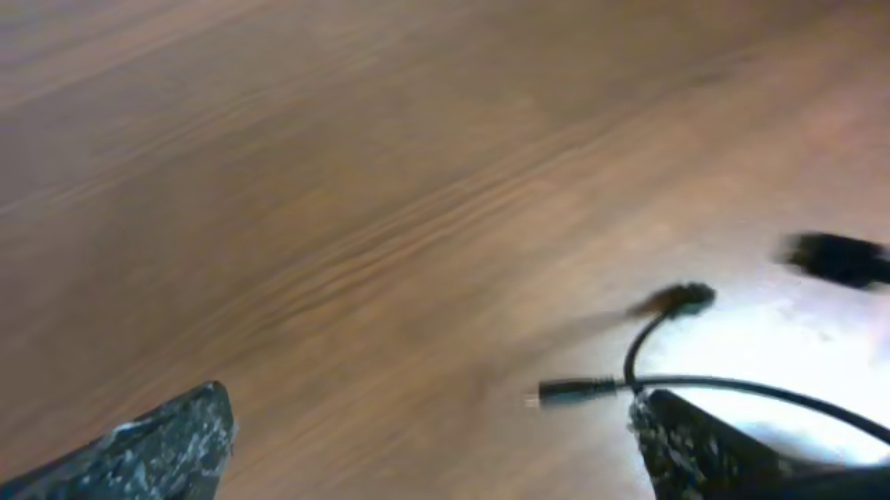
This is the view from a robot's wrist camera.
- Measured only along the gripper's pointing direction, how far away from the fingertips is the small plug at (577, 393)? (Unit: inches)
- 6.7 inches
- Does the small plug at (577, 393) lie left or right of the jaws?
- right
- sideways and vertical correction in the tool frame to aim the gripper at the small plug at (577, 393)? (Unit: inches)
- 3.7 inches right, 6.2 inches down
